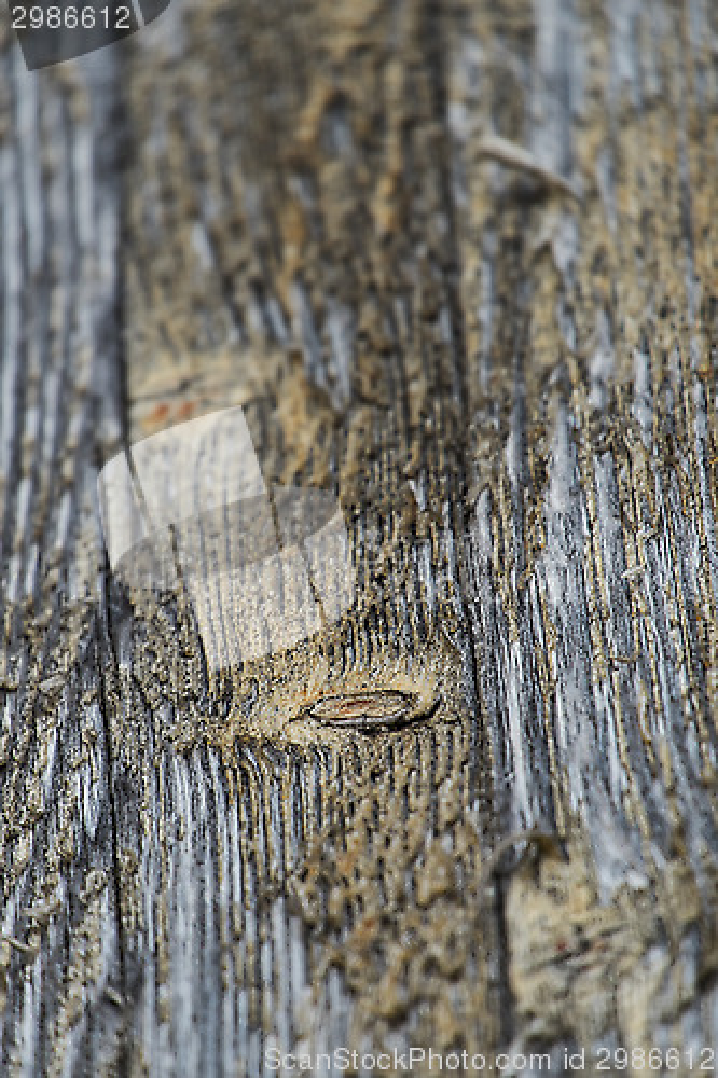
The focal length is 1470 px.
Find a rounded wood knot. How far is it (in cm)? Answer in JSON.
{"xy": [367, 710], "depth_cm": 18.0}
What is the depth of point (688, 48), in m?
0.177
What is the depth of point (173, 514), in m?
0.184
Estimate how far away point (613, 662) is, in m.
0.176
